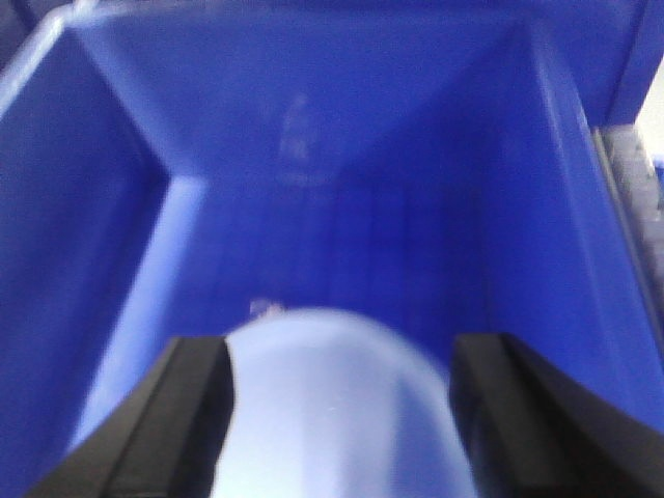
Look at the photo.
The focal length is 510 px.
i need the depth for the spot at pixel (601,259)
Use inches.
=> 8.9 inches.
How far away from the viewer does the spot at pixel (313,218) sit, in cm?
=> 46.0 centimetres.
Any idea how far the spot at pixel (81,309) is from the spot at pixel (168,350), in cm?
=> 32.8 centimetres.
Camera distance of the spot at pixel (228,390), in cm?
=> 11.4 centimetres.
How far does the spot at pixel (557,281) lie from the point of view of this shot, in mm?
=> 259 millimetres.
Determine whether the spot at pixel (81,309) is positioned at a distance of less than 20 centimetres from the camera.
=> No.
